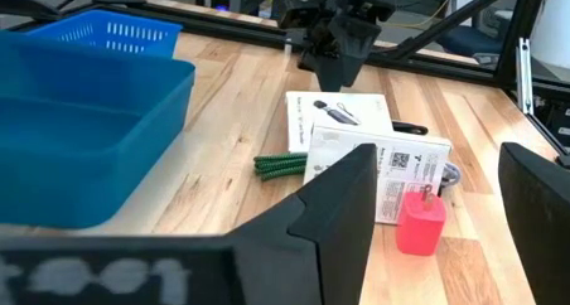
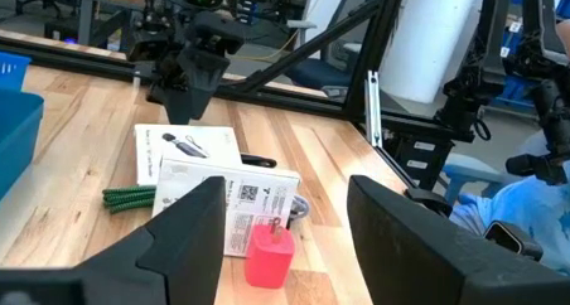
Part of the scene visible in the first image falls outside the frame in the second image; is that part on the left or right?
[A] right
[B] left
[B] left

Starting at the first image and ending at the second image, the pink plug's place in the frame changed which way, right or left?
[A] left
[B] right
[A] left

